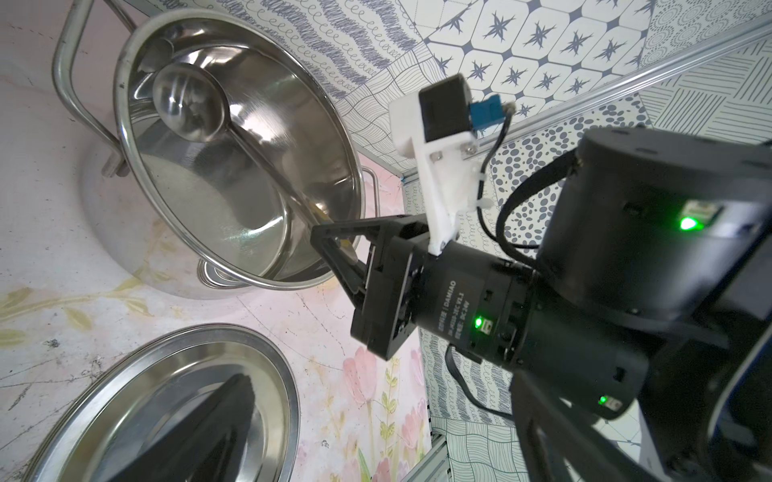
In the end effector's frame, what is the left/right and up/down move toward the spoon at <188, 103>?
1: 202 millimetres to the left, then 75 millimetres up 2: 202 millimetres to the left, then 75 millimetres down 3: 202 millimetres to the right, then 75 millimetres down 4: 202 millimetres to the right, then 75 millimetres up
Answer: 1
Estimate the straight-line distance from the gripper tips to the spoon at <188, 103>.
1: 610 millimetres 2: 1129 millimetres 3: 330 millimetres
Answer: 3
